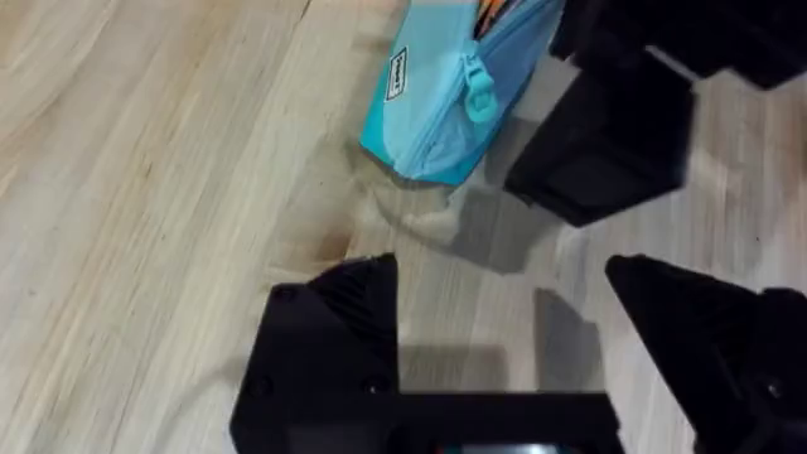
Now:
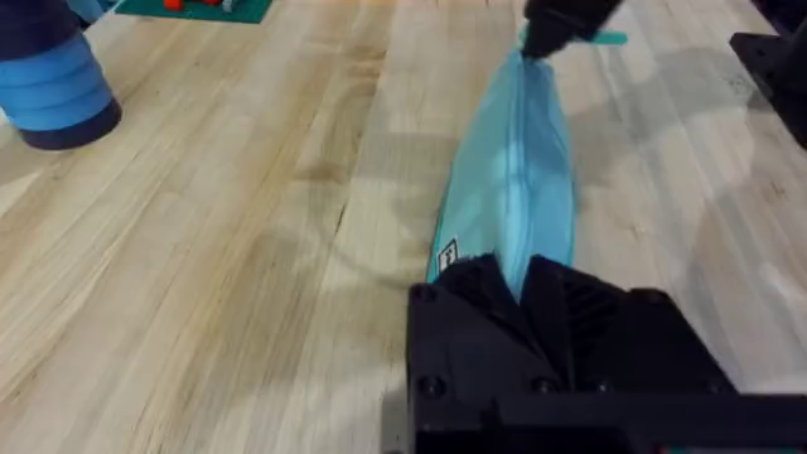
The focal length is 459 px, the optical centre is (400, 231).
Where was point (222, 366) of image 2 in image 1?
[197, 115]
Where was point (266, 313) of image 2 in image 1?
[234, 80]
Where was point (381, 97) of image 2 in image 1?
out of view
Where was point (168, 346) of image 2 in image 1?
[156, 95]
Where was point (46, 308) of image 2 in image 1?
[60, 52]
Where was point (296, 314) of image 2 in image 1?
[258, 84]
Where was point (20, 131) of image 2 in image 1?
out of view
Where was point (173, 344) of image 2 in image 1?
[160, 94]
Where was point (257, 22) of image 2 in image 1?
out of view
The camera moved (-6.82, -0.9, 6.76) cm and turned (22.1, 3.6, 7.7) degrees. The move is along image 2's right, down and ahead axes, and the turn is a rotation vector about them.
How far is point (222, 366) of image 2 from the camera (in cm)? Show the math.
In image 1: (197, 115)
Lens distortion: small
Corrected for the turn = (197, 115) rotated by (-22.1, -3.6, -7.7) degrees = (162, 324)
Parallax in x = 162 - 222 = -60 px
Pixels from centre = 162 - 400 = -238 px
Depth = (focal length · move right - pixels from centre · move ahead) / parallax = (459 · (-6.82) - (-238) · 6.76) / (-60) = (-3130.38 - (-1608.88)) / (-60) = -1521.5 / (-60) = 25.4 cm
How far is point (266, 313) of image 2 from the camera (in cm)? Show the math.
In image 1: (234, 80)
Lens distortion: small
Corrected for the turn = (234, 80) rotated by (-22.1, -3.6, -7.7) degrees = (201, 285)
Parallax in x = 201 - 266 = -65 px
Pixels from centre = 201 - 400 = -199 px
Depth = (focal length · move right - pixels from centre · move ahead) / parallax = (459 · (-6.82) - (-199) · 6.76) / (-65) = (-3130.38 - (-1345.24)) / (-65) = -1785.14 / (-65) = 27.5 cm
